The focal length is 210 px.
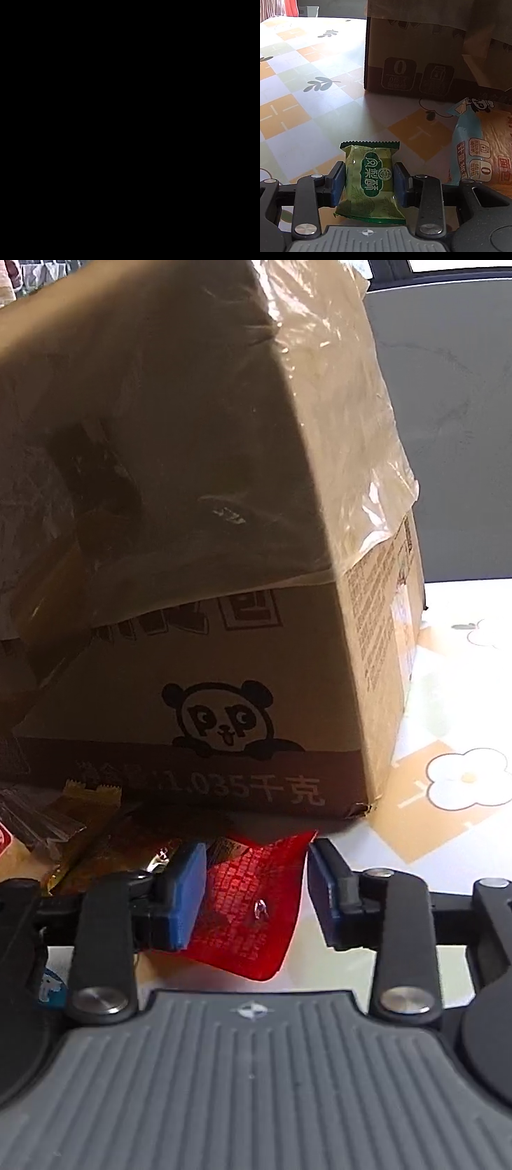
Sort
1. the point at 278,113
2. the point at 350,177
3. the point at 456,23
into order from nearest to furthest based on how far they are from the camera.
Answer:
1. the point at 350,177
2. the point at 456,23
3. the point at 278,113

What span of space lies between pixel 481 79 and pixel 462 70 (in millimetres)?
48

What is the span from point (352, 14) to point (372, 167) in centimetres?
145.5

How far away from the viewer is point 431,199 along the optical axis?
83mm

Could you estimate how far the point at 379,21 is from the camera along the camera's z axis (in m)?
0.190

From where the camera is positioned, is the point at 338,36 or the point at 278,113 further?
the point at 338,36

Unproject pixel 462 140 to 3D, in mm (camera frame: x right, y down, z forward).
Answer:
(64, 12, 169)

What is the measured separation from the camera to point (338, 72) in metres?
0.283

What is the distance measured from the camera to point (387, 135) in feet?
0.701

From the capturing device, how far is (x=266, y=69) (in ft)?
0.891

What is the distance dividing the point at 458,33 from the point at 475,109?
0.258 feet

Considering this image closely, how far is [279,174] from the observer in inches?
6.56

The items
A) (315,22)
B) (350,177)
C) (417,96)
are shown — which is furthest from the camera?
(315,22)

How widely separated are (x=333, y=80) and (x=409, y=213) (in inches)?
7.58

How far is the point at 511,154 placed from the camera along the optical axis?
15.5 cm

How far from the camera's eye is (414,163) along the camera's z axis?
194 mm

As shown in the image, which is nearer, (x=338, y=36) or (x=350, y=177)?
(x=350, y=177)

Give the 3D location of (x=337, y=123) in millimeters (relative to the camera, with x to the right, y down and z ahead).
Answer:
(-51, -3, 217)

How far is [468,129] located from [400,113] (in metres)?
0.088

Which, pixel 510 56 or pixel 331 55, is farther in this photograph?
pixel 331 55

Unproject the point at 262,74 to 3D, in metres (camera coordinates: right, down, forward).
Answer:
(-0.176, -0.073, 0.262)

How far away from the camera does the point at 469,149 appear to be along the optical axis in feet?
0.522

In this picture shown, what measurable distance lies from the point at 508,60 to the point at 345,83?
0.199 meters
